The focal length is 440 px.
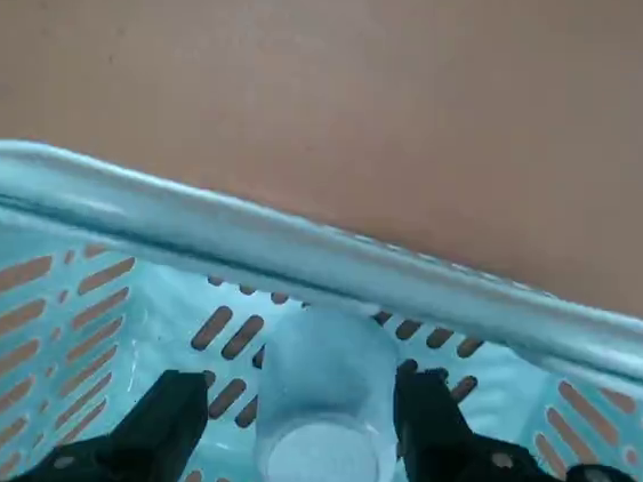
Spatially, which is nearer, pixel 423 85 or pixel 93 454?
pixel 93 454

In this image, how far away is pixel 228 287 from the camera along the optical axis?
0.814ft

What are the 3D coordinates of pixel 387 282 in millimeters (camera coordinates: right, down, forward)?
(14, 9, 91)

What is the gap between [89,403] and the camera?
22.9cm

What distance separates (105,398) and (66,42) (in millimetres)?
189

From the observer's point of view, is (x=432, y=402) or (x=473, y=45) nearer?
(x=432, y=402)

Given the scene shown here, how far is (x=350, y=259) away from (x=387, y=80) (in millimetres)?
160

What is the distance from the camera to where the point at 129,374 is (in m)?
0.259

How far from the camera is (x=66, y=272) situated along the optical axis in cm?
17.3

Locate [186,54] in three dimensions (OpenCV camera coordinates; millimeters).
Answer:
(-68, -95, 224)

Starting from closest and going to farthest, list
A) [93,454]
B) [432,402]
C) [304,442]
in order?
[93,454], [432,402], [304,442]

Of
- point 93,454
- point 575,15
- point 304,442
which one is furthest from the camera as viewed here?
point 575,15

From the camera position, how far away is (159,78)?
227 mm

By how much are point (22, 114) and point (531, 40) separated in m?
0.265

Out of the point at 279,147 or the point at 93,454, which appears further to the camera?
the point at 279,147

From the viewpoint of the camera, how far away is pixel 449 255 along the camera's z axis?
24.1 cm

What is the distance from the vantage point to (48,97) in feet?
0.758

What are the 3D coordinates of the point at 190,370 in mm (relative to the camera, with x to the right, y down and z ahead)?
(-77, 76, 260)

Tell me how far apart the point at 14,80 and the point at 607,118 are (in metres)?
0.307

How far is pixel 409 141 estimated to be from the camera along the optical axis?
0.752 ft

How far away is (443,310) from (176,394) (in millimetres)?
76

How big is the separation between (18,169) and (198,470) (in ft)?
0.737

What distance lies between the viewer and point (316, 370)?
0.195 meters
